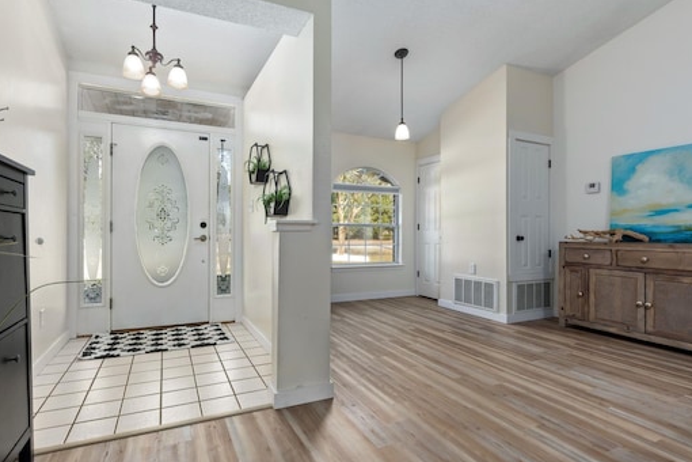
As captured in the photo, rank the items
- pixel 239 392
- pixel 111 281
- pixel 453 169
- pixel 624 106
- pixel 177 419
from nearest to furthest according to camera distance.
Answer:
pixel 177 419 → pixel 239 392 → pixel 111 281 → pixel 624 106 → pixel 453 169

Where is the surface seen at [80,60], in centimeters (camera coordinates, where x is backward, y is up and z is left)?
(-328, 164, 256)

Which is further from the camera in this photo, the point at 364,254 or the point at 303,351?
the point at 364,254

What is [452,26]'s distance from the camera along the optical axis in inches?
138

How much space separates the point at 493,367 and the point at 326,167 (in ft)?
6.46

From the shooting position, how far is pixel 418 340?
3556 mm

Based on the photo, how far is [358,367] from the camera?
2832 millimetres

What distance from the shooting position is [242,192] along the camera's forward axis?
3998mm

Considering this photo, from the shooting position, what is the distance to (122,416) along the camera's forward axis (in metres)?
1.98

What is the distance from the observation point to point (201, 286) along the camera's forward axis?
3.85m

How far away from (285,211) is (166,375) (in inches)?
56.7

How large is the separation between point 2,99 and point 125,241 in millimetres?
1796

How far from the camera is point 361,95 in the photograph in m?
4.46

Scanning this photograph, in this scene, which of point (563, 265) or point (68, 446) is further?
point (563, 265)

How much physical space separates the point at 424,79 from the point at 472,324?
2834 mm

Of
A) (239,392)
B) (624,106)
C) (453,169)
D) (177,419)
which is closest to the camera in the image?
(177,419)

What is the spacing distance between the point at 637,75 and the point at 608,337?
2.69 m

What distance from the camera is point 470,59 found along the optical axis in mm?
4065

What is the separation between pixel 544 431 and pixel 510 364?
99 cm

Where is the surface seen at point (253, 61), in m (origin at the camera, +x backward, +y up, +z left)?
(-3.56, 1.70, 0.94)

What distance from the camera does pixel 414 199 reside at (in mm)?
5912

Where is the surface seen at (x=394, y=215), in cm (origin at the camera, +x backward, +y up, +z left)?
(-584, 26, -73)
